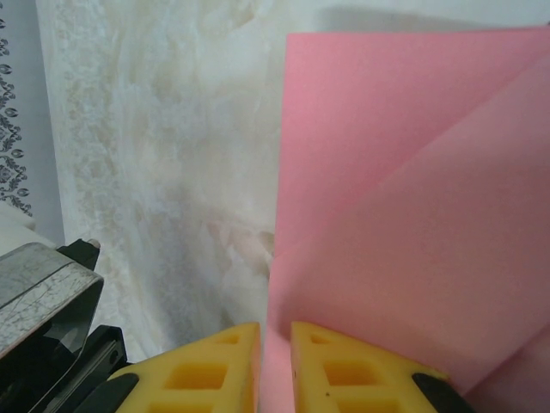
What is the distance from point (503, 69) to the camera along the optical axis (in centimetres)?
5.1

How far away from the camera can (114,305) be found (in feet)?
0.954

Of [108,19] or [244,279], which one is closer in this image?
[244,279]

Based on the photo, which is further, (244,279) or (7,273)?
(244,279)

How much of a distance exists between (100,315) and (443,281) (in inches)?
14.67

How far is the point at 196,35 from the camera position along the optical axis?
0.125 metres

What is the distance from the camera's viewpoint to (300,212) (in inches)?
3.44

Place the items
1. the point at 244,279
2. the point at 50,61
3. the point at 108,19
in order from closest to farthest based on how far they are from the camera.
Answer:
the point at 244,279 → the point at 108,19 → the point at 50,61

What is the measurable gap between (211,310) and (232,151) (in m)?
0.070

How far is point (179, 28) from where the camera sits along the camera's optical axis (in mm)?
134

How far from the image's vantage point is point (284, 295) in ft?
0.318

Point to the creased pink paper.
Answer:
(412, 215)

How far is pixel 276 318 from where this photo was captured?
10.1 centimetres

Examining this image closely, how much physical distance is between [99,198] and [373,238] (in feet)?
0.890

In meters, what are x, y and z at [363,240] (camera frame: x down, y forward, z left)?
(0.007, 0.074, -0.019)

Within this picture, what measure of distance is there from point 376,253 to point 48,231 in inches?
23.15

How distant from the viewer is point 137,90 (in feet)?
0.589

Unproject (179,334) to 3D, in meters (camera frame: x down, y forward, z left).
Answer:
(0.065, 0.177, 0.051)
